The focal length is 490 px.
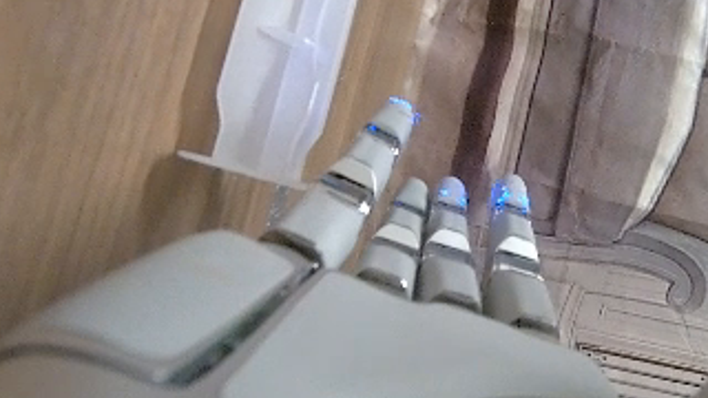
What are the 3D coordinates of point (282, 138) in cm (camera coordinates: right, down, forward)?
(-2.4, -2.1, 20.4)

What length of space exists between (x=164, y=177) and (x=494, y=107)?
377mm

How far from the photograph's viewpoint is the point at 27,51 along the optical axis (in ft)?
0.464

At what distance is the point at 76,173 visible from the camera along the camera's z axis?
0.541 ft

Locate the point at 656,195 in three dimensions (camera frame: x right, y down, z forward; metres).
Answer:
(0.306, -0.002, 0.446)

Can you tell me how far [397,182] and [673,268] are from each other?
0.322 meters

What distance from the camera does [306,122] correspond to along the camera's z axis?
209 mm

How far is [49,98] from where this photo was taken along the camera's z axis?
0.151 metres

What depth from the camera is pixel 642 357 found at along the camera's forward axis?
19.67 inches

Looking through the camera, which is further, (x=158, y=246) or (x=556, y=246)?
(x=556, y=246)

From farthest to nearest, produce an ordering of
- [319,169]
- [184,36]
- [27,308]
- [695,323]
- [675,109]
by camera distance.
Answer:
[695,323], [675,109], [319,169], [184,36], [27,308]

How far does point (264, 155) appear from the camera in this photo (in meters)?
0.202

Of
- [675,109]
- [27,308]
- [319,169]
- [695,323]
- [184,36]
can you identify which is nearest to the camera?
[27,308]

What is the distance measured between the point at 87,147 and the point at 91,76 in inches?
0.73

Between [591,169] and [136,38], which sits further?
[591,169]

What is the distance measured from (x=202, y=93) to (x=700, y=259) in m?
0.510

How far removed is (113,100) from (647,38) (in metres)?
0.476

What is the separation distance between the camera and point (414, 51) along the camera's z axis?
56.0cm

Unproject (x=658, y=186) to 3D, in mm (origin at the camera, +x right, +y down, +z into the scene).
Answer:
(307, -11, 443)

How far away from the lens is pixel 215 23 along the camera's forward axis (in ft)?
0.674

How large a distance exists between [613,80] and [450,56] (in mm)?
180

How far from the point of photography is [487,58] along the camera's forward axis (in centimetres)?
51.8

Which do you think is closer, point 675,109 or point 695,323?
point 675,109
